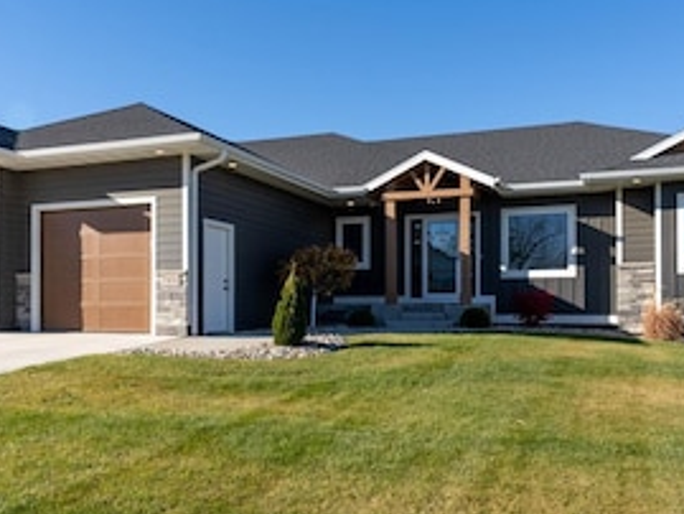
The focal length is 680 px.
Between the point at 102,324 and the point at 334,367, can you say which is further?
the point at 102,324

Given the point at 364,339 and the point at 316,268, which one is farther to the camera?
the point at 316,268

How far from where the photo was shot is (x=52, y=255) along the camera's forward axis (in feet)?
43.7

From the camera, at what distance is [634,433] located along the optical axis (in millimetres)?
6071

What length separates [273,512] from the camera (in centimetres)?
409

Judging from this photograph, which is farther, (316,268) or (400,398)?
(316,268)

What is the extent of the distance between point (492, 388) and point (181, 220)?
6.59 meters

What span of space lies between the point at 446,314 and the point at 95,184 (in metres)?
7.93

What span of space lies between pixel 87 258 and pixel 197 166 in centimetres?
298

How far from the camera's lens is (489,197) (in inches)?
635

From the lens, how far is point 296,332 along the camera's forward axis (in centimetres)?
978

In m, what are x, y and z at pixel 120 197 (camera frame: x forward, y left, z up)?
(12.52, 4.17, 1.14)

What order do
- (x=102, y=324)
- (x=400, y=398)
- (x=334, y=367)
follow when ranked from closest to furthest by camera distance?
(x=400, y=398), (x=334, y=367), (x=102, y=324)

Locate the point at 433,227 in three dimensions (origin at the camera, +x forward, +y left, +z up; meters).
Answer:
(16.63, -2.16, 0.76)

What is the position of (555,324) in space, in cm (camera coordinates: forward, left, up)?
(1559, -469, -144)

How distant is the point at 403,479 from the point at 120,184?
373 inches

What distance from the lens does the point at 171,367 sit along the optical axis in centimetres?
835

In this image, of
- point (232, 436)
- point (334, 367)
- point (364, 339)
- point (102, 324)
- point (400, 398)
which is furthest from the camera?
point (102, 324)

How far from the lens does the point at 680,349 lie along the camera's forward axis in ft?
38.0

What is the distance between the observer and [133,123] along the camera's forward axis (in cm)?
1319

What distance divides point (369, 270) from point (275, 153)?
17.6 ft

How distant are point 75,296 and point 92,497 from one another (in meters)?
9.64

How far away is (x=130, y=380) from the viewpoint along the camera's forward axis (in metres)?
7.60
